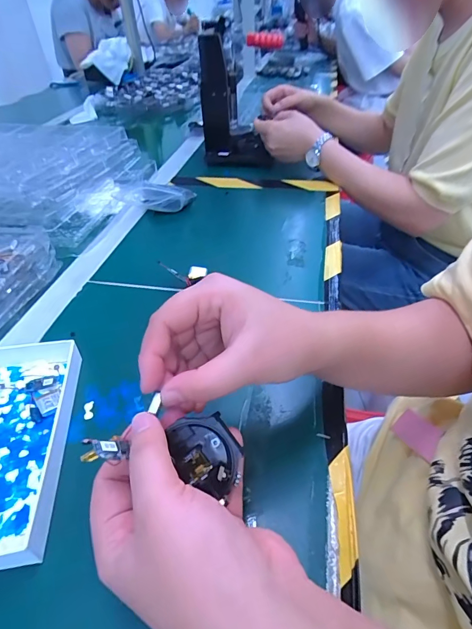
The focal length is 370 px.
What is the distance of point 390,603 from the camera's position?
0.932 feet

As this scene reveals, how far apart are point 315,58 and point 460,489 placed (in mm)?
1845

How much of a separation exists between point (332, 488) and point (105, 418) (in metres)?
0.187

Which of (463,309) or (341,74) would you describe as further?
(341,74)

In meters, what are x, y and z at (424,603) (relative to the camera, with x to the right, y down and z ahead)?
(0.138, 0.211, 0.267)

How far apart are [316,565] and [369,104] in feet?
5.658

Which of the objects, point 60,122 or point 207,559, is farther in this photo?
point 60,122

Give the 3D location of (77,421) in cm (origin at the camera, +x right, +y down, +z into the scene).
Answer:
(-13.0, 8.8, 30.2)

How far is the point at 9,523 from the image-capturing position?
0.800ft

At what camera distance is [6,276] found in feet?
1.305

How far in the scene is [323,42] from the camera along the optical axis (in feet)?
5.699

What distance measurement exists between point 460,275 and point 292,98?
58.9 cm

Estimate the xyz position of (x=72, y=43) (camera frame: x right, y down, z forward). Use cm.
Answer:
(-70.5, -116.2, 160.9)

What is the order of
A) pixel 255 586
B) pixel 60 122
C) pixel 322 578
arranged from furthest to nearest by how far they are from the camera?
pixel 60 122 → pixel 322 578 → pixel 255 586

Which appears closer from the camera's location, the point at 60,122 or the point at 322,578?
the point at 322,578

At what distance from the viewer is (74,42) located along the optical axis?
1.609m

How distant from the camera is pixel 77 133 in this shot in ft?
2.210

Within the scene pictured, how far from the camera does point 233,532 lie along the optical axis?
0.147 metres

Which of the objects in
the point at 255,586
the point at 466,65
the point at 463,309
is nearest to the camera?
the point at 255,586

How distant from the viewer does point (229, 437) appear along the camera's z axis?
20.6cm

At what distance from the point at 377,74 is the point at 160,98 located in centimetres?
87.9

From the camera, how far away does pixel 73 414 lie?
30.6 centimetres

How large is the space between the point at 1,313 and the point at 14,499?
8.21 inches
